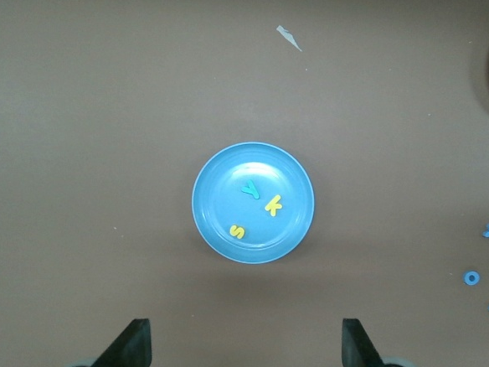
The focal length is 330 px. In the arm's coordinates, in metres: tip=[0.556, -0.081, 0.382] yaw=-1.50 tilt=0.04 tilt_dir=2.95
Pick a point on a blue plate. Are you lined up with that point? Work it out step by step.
Blue plate: at (253, 194)
Where the gripper would land: (264, 211)
Offset right in the picture ≈ -0.018 m
Offset up in the picture ≈ 0.027 m
Picture right, in the arm's axes = (cos(yaw), sin(yaw)) = (cos(-1.50), sin(-1.50)) = (0.071, -0.997)
Picture up, in the arm's axes = (-sin(yaw), cos(yaw)) = (0.997, 0.071)
Move = offset right * picture right + offset up * picture up = -0.018 * (0.071, -0.997) + 0.027 * (0.997, 0.071) = (0.026, 0.020) m
Goal = tip + move = (0.556, -0.081) + (0.026, 0.020) = (0.582, -0.061) m
Length of the move = sqrt(0.026^2 + 0.020^2) = 0.033 m
Lined up (within 0.02 m)? 0.033 >= 0.02, so no
